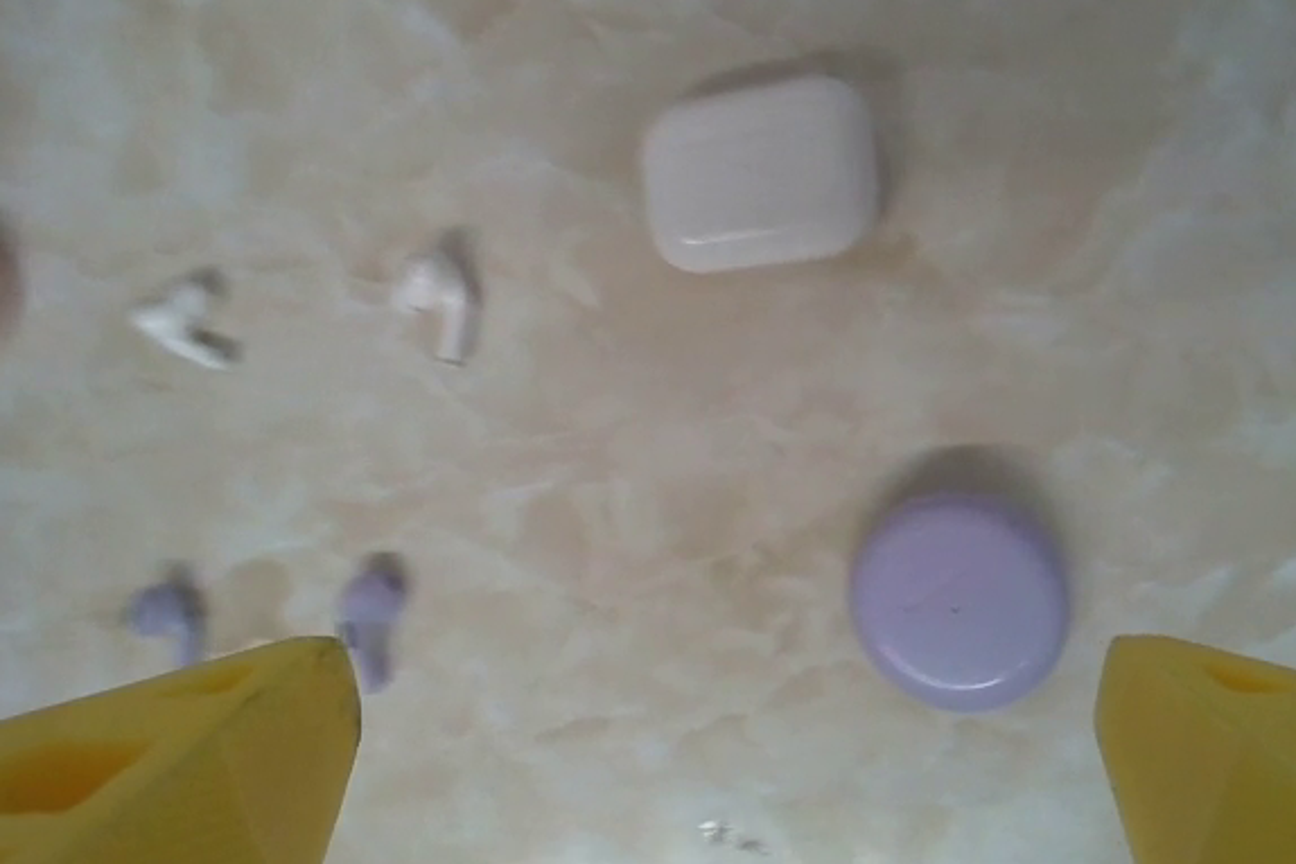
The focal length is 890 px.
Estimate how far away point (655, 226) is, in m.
0.225
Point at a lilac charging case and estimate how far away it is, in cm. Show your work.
Position in the image: (960, 594)
Edges: (852, 603), (1066, 603)
Size in the image = 1066 - 852 = 214 px
True size: about 4.7 cm
Distance = focal length * true size / size in the image = 890 * 4.7 / 214 = 19.5 cm
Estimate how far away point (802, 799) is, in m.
0.220
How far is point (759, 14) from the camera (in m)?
0.239
